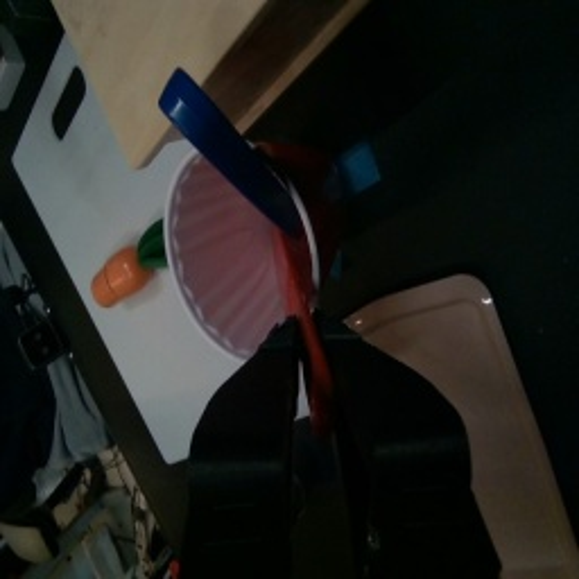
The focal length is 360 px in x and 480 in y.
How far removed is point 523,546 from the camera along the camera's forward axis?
9.87 inches

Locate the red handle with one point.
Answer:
(320, 369)

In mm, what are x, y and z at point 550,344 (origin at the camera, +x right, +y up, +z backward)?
(159, -26, -216)

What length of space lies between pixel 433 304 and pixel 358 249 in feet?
0.190

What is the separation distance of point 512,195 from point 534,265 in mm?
35

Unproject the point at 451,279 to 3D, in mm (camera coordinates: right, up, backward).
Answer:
(103, 4, -227)

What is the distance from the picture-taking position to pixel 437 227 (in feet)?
0.745

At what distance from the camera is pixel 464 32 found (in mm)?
194

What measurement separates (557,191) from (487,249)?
0.137ft

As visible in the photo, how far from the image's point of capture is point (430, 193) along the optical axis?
0.735 ft

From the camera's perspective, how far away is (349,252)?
259 millimetres

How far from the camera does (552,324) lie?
0.213 metres

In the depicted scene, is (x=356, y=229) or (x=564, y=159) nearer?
(x=564, y=159)

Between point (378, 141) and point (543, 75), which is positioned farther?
point (378, 141)

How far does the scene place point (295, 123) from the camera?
0.252 metres

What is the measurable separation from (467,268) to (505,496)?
128 mm

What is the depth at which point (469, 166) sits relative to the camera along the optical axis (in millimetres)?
211
